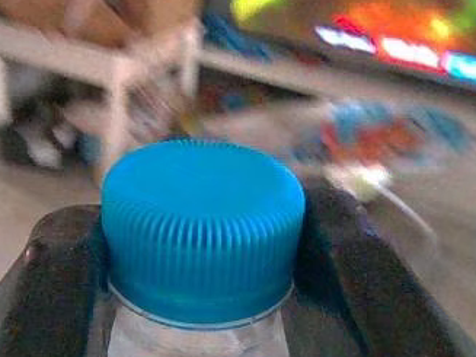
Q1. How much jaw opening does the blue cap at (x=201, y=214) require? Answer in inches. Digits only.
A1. 1.1

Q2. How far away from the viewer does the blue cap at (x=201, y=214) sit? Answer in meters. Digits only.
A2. 0.079

